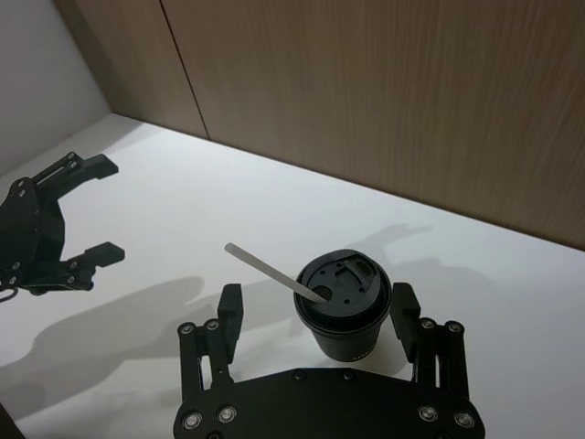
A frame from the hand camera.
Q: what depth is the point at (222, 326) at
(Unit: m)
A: Around 0.146 metres.
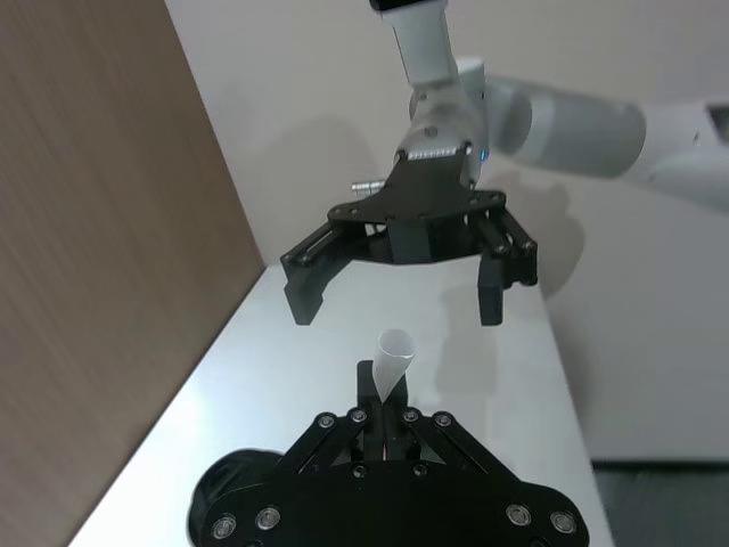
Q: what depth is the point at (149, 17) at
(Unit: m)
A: Around 0.614 metres.
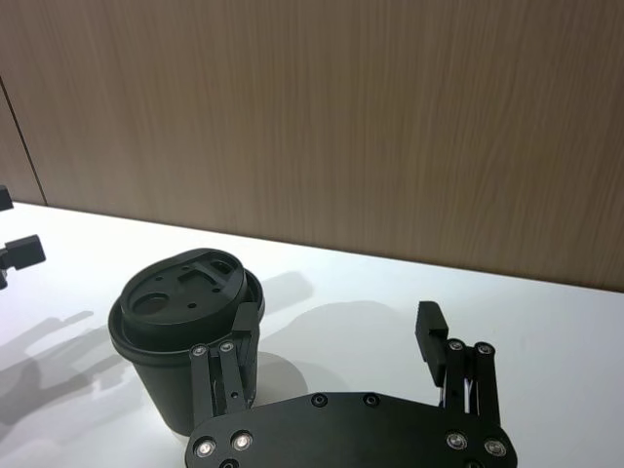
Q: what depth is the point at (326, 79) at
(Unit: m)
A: Around 0.370 metres.
